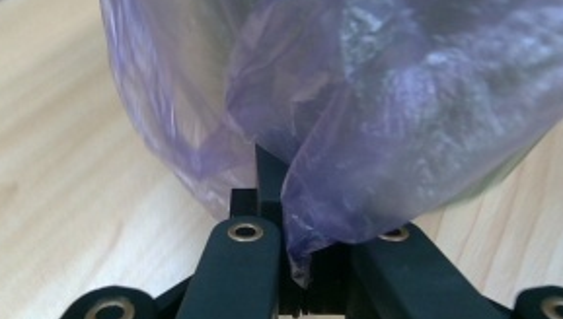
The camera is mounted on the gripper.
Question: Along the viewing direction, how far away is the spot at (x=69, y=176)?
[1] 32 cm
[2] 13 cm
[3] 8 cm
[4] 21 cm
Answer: [4] 21 cm

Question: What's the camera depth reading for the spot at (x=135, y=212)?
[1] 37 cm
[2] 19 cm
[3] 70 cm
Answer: [2] 19 cm

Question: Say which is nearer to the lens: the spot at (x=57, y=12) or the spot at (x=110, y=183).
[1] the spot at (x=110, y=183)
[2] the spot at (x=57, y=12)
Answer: [1] the spot at (x=110, y=183)

